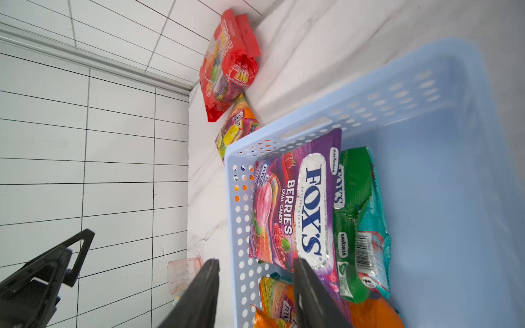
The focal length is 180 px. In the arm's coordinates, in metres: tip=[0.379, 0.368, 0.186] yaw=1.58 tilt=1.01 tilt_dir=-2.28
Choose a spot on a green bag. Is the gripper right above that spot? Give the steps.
Green bag: at (352, 227)
Where the gripper would land: (358, 233)
Gap right in the picture: about -0.005 m
Gap up in the picture: about 0.005 m
Picture right, in the arm's axes = (cos(yaw), sin(yaw)) = (cos(1.58), sin(1.58)) = (-0.009, 1.000)
Picture up, in the arm's axes = (-sin(yaw), cos(yaw)) = (-1.000, -0.009)
Move = gap right * picture right + gap up * picture up = -0.005 * (-0.009, 1.000) + 0.005 * (-1.000, -0.009) = (-0.005, -0.005) m
Target = tip + move = (0.379, 0.368) + (-0.005, -0.005) = (0.374, 0.363) m
Distance to move = sqrt((-0.005)^2 + (-0.005)^2) = 0.007 m
Lined up (within 0.02 m)? 0.007 < 0.02, so yes
